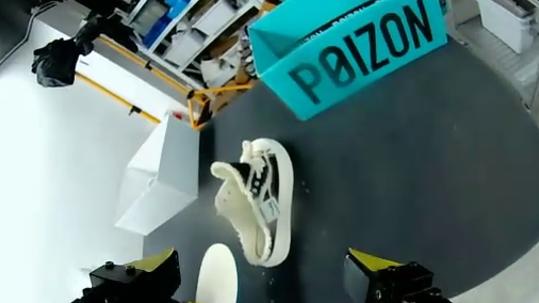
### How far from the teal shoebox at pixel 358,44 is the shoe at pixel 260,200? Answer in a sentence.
The distance separating the shoe at pixel 260,200 and the teal shoebox at pixel 358,44 is roughly 32.4 centimeters.

